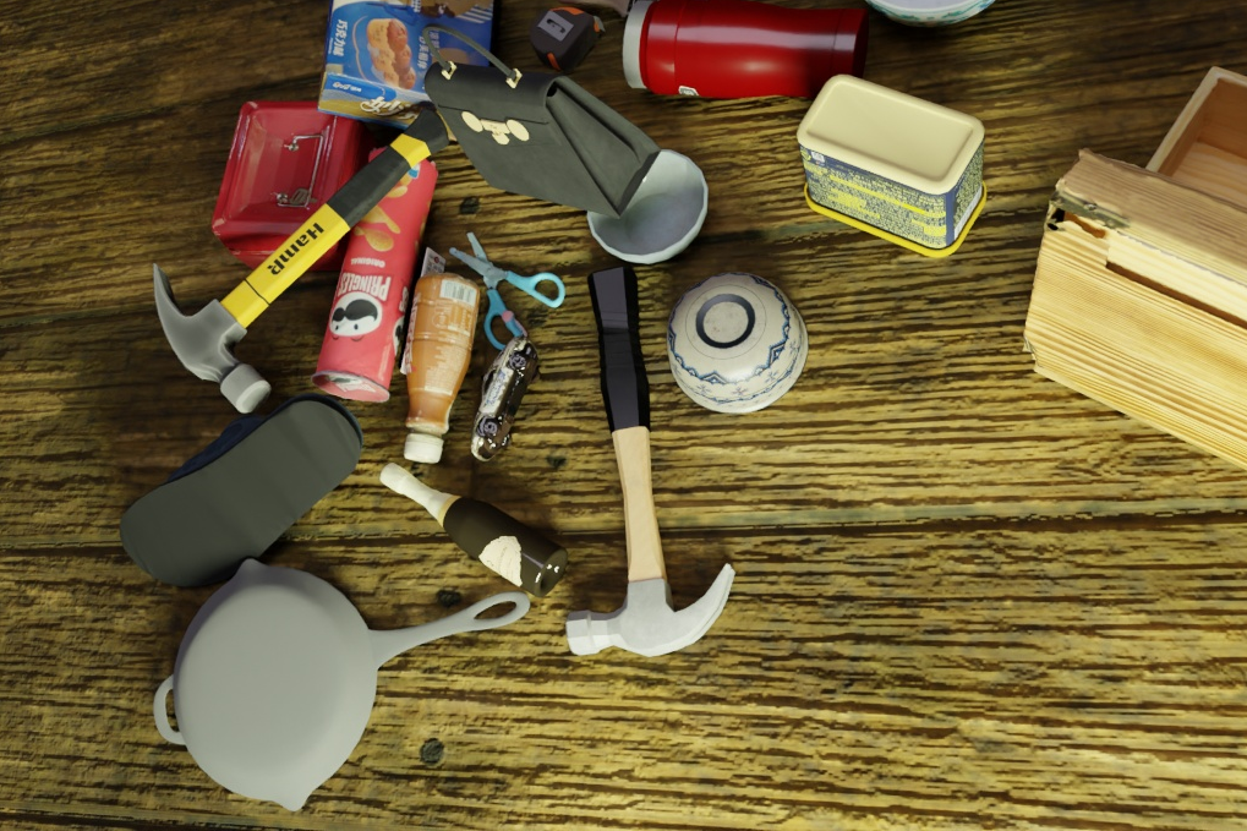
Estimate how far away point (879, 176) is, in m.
0.849
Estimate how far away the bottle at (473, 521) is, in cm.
94.8
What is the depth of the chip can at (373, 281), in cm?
105.0
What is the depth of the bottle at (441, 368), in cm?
100.1
